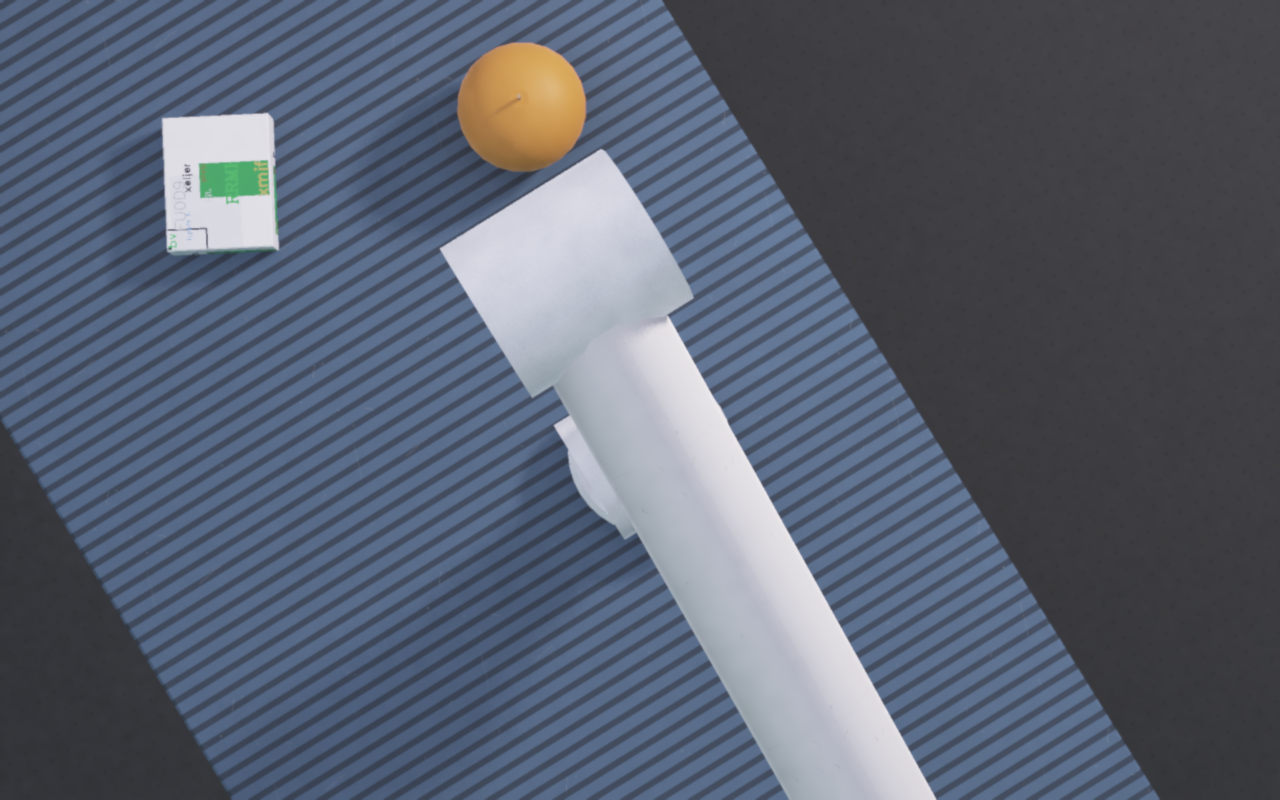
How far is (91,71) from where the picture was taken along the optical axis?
195.9 centimetres

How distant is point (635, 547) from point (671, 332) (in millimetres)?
587

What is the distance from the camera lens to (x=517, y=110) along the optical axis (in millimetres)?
1881

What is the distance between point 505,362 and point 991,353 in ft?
2.520

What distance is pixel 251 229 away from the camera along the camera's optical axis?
1925 millimetres

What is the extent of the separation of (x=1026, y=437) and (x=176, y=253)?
93.1 centimetres

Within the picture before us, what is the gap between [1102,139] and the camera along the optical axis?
8.583ft

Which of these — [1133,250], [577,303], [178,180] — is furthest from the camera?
[1133,250]

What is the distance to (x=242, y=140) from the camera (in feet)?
6.325

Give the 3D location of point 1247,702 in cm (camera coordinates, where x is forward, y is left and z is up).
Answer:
(259.2, -52.9, -26.3)

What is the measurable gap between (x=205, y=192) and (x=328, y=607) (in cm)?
28.1

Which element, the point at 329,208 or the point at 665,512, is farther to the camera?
the point at 329,208

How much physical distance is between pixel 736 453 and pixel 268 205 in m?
0.629

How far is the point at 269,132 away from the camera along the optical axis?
1.932 meters

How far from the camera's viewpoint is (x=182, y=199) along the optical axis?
1926 millimetres

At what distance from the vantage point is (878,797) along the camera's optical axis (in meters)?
1.417

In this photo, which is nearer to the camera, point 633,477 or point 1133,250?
point 633,477

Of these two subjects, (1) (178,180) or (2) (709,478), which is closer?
(2) (709,478)

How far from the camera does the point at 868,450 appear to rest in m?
1.946

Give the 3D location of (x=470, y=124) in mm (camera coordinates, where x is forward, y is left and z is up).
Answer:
(1896, 108, 175)

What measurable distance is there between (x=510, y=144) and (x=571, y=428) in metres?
0.219

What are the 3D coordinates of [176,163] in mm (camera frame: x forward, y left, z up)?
(1927, 300, 153)

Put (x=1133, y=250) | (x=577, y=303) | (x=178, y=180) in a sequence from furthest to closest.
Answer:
1. (x=1133, y=250)
2. (x=178, y=180)
3. (x=577, y=303)
